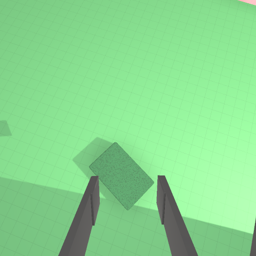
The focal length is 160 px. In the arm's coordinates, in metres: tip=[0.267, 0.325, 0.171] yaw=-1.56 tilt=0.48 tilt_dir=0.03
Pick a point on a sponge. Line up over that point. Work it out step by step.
Sponge: at (121, 175)
Where the gripper would land: (129, 176)
Error right in the picture ~ -0.012 m
Error up in the picture ~ 0.001 m
Picture right, in the arm's axes = (cos(yaw), sin(yaw)) = (cos(-1.56), sin(-1.56)) = (0.011, -1.000)
Picture up, in the arm's axes = (-sin(yaw), cos(yaw)) = (1.000, 0.011)
Move = error right * picture right + error up * picture up = -0.012 * (0.011, -1.000) + 0.001 * (1.000, 0.011) = (0.001, 0.012) m
New position = tip + move = (0.267, 0.325) + (0.001, 0.012) = (0.268, 0.337) m
Length of the move = sqrt(0.001**2 + 0.012**2) = 0.012 m
Lined up before moving (within 0.02 m)? 0.012 < 0.02, so yes
